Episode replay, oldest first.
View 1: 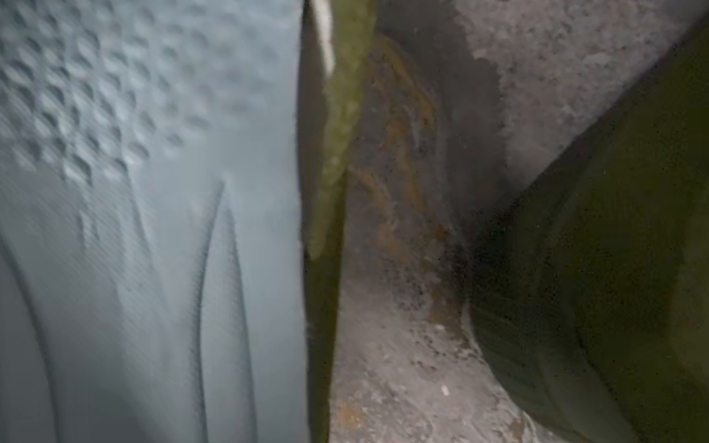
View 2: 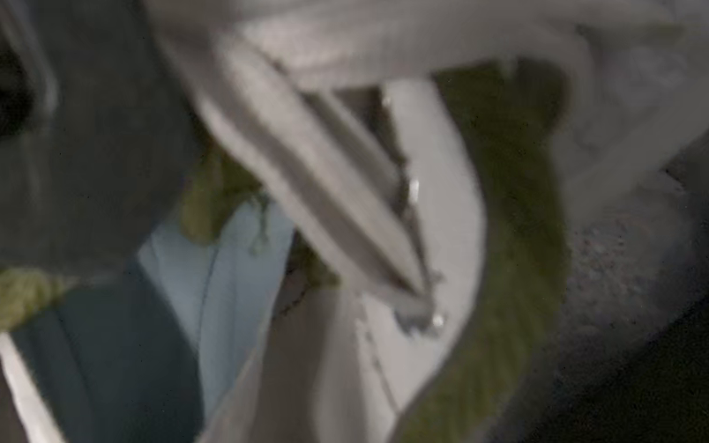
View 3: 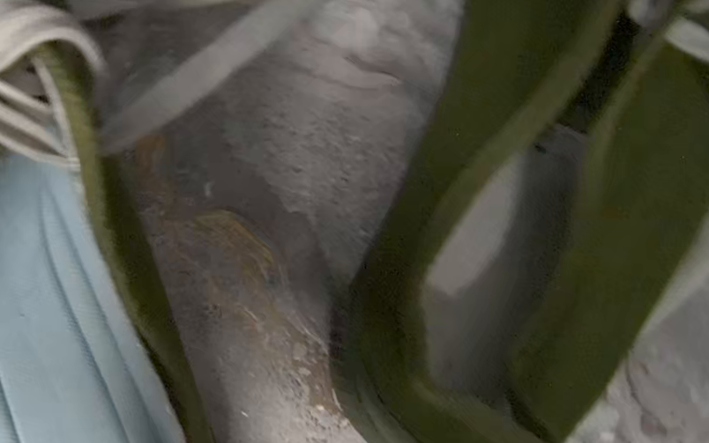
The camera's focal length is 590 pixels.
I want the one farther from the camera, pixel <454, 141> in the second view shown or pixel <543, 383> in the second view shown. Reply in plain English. Comparing pixel <454, 141> in the second view shown with pixel <543, 383> in the second view shown, the object at greater depth is pixel <543, 383> in the second view shown.
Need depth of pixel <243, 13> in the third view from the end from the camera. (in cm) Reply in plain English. Relative to the camera, pixel <243, 13> in the third view from the end sits at a depth of 8cm.
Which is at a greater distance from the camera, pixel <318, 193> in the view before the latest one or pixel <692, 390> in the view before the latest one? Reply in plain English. Between pixel <318, 193> in the view before the latest one and pixel <692, 390> in the view before the latest one, the object deeper in the scene is pixel <692, 390> in the view before the latest one.
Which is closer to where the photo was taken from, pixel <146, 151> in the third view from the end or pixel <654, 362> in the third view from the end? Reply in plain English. Pixel <146, 151> in the third view from the end and pixel <654, 362> in the third view from the end differ in depth, and the closer of them is pixel <146, 151> in the third view from the end.
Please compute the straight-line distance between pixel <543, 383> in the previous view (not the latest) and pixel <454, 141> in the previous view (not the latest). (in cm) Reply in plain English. The distance from pixel <543, 383> in the previous view (not the latest) to pixel <454, 141> in the previous view (not the latest) is 12cm.
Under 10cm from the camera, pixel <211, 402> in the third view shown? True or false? False
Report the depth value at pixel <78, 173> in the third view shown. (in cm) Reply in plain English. The camera sees pixel <78, 173> in the third view shown at a depth of 12cm.
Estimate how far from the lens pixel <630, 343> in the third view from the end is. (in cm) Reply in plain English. Pixel <630, 343> in the third view from the end lies at roughly 13cm from the camera.
